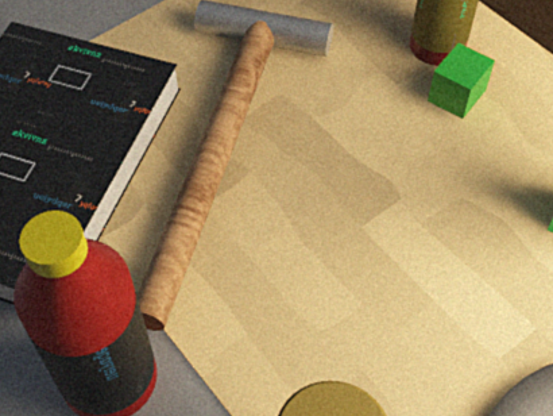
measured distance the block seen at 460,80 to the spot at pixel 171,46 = 9 inches
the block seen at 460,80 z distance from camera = 25 inches
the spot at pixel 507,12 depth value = 42 inches
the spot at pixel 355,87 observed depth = 27 inches
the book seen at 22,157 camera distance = 24 inches
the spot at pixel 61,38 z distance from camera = 26 inches
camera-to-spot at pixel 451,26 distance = 26 inches
